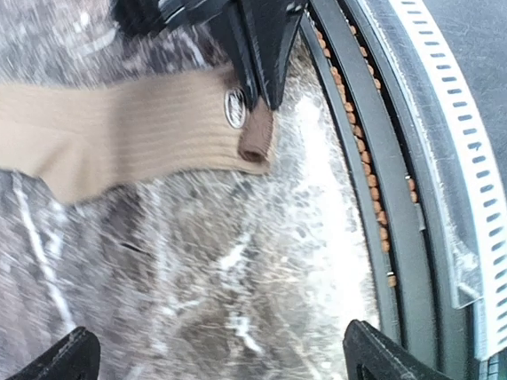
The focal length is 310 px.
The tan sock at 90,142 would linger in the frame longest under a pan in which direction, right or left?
Left.
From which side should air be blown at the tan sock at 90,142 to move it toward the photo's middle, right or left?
Left.
